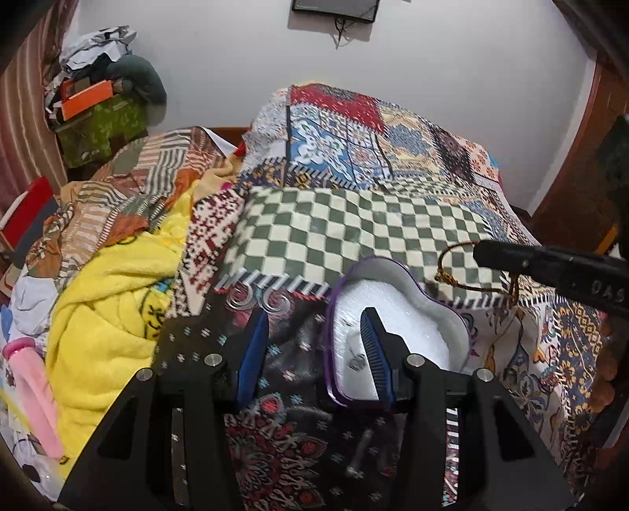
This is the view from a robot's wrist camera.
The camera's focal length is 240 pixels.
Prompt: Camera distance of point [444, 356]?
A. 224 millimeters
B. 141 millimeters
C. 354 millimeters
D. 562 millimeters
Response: B.

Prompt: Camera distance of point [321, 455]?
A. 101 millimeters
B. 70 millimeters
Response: A.

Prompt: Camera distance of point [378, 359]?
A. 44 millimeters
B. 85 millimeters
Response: B.

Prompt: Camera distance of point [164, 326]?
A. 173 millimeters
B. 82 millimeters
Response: A.

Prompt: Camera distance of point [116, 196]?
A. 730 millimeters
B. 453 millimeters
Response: B.

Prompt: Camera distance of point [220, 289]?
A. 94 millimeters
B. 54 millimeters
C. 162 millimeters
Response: C.

